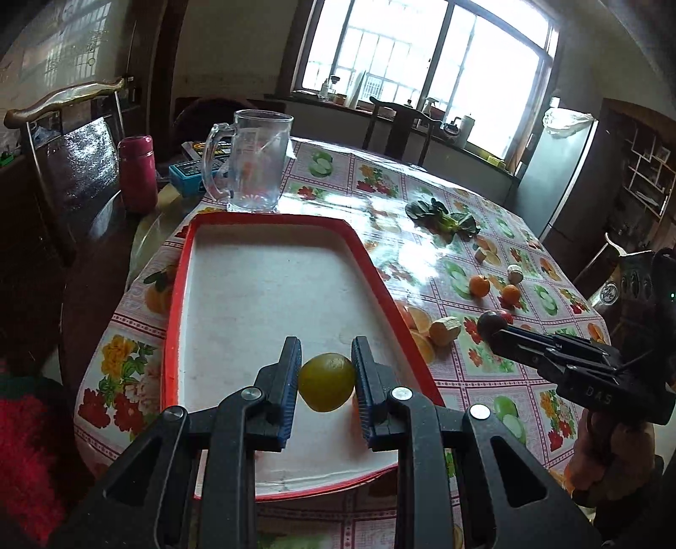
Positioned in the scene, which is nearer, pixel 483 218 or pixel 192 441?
pixel 192 441

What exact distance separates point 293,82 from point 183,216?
1.515m

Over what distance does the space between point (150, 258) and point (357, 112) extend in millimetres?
1555

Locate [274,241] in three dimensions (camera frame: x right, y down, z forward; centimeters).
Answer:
(-6.5, -4.5, 32.8)

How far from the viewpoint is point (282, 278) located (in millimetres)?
286

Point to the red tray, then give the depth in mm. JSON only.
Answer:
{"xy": [270, 220], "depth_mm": 333}

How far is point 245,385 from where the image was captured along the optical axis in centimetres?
18.8

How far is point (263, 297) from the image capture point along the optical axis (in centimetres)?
26.0

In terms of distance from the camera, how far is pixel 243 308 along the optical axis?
243mm

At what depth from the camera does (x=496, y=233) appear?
0.534 metres

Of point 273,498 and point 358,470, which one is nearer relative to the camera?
point 273,498

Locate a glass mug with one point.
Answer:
(249, 162)

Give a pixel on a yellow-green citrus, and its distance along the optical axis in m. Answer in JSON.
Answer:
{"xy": [326, 382], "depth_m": 0.105}

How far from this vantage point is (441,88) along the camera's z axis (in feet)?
4.358

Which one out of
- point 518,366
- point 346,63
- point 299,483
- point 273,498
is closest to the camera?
point 273,498

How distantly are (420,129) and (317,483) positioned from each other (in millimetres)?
1784

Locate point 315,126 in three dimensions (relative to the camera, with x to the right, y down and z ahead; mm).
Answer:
(-59, -960, 1458)

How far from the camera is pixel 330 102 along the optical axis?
4.597 feet

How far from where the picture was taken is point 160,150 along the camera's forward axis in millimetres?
1375

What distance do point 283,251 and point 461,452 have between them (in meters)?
0.289
